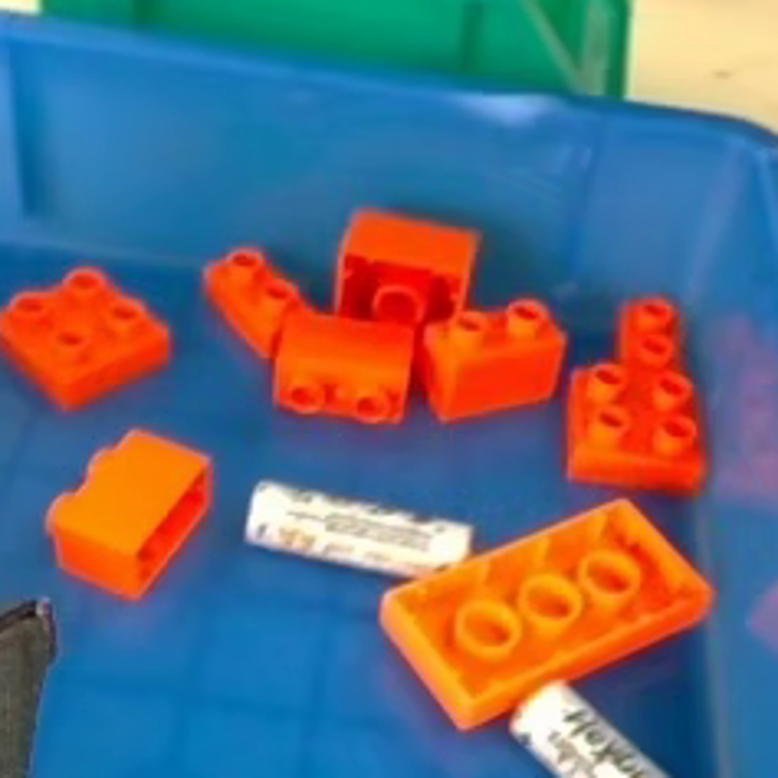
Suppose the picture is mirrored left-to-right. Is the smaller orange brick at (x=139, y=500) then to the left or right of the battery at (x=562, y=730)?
right
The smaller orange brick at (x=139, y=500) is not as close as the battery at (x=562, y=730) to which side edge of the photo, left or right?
right
